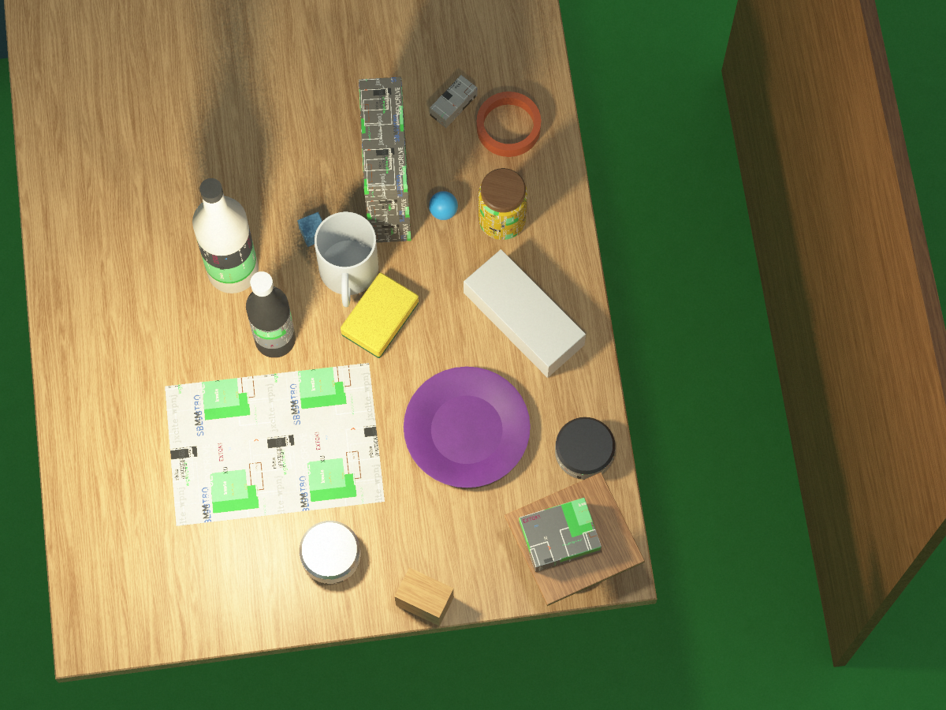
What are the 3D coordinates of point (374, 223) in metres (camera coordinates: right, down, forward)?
(-0.142, -0.190, 3.318)

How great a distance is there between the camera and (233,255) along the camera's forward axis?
3.229 meters

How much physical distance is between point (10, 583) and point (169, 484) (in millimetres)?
754

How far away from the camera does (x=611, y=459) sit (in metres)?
3.247

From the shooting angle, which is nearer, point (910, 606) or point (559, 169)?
point (559, 169)

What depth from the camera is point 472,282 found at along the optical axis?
3315 mm

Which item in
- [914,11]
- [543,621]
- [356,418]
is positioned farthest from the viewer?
[914,11]

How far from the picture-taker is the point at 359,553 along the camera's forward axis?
3202 mm

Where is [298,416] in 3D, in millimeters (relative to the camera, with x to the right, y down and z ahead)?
(-252, 88, 3300)

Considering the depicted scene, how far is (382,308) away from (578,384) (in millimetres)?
304

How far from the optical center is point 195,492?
3.263 meters

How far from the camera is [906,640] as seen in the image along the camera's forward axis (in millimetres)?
3869

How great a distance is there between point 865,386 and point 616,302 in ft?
2.699

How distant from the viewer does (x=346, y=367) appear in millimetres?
3325

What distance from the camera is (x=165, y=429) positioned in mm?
3294

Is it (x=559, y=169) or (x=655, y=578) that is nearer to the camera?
(x=559, y=169)

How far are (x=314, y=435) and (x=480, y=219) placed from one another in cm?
40.2
